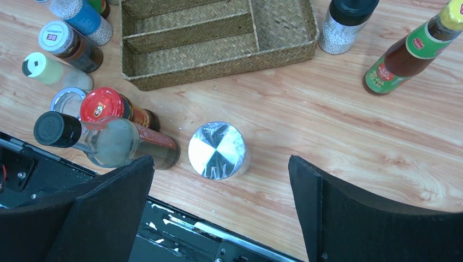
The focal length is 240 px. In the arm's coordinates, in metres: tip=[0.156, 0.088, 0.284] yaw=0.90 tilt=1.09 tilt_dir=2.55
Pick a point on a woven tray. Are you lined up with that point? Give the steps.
Woven tray: pixel (195, 40)
Spot straight below the gripper: (239, 169)
Offset right in the image ≈ -0.102 m
Offset up in the image ≈ 0.262 m
Image right, in the arm's axes = (cos(yaw), sin(yaw)) = (cos(0.90), sin(0.90)) = (0.622, 0.783)
Image up, in the arm's axes = (-sin(yaw), cos(yaw)) = (-0.783, 0.622)
Move = offset right · image right + offset up · image up = -0.102 · (0.622, 0.783) + 0.262 · (-0.783, 0.622) = (-0.269, 0.083) m
Goal = tip + move = (0.156, 0.088) + (-0.269, 0.083) = (-0.113, 0.171) m
Distance to move = √((-0.269)² + 0.083²) = 0.282 m
Lined up (within 0.02 m)? 0.282 ≥ 0.02, so no
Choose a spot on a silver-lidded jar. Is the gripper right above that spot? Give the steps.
Silver-lidded jar: pixel (219, 156)
Spot straight below the gripper: (239, 169)
Offset right in the image ≈ -0.024 m
Offset up in the image ≈ 0.014 m
Image right, in the arm's axes = (cos(yaw), sin(yaw)) = (cos(0.90), sin(0.90)) = (0.622, 0.783)
Image up, in the arm's axes = (-sin(yaw), cos(yaw)) = (-0.783, 0.622)
Move = offset right · image right + offset up · image up = -0.024 · (0.622, 0.783) + 0.014 · (-0.783, 0.622) = (-0.026, -0.010) m
Goal = tip + move = (0.156, 0.088) + (-0.026, -0.010) = (0.130, 0.078) m
Distance to move = √((-0.026)² + (-0.010)²) = 0.028 m
Lined up (within 0.02 m)? 0.028 ≥ 0.02, so no
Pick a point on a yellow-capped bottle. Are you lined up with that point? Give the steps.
Yellow-capped bottle: pixel (410, 54)
Spot straight below the gripper: (239, 169)
Offset right in the image ≈ 0.212 m
Offset up in the image ≈ 0.140 m
Image right, in the arm's axes = (cos(yaw), sin(yaw)) = (cos(0.90), sin(0.90)) = (0.622, 0.783)
Image up, in the arm's axes = (-sin(yaw), cos(yaw)) = (-0.783, 0.622)
Move = offset right · image right + offset up · image up = 0.212 · (0.622, 0.783) + 0.140 · (-0.783, 0.622) = (0.022, 0.253) m
Goal = tip + move = (0.156, 0.088) + (0.022, 0.253) = (0.178, 0.341) m
Distance to move = √(0.022² + 0.253²) = 0.254 m
Lined up (within 0.02 m)? 0.254 ≥ 0.02, so no
